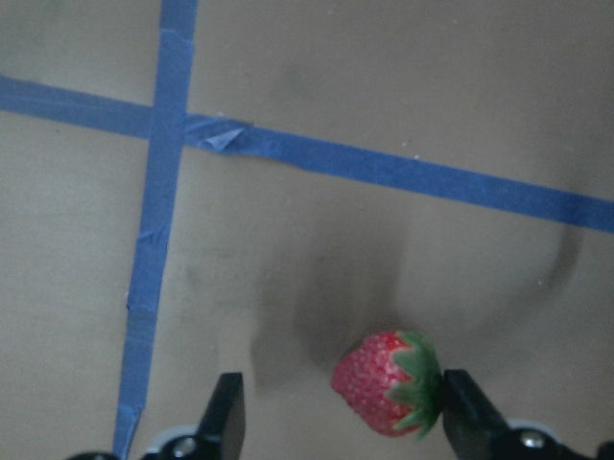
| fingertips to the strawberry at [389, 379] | 3.8 cm |
